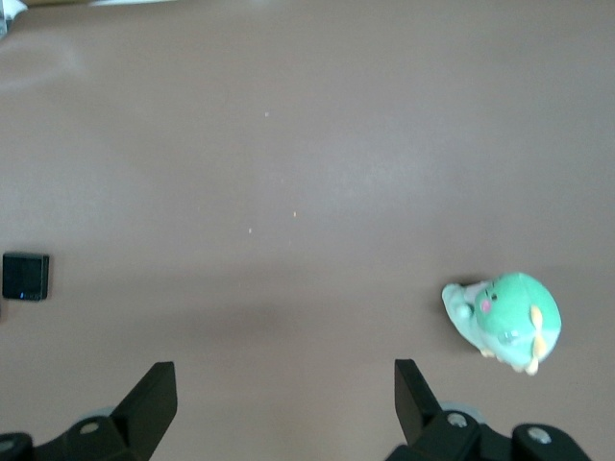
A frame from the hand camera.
Give the 3D distance separating the spot at pixel [78, 267] and the spot at pixel [195, 235]. [inches] Return JSON.
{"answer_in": 8.7}

If I'm looking through this camera, how far away is the spot at pixel [564, 125]? [inches] Return JSON.
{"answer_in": 24.6}

How far off is the spot at pixel [120, 217] from whoever took this picture? [inches] Return JSON.
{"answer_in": 25.7}

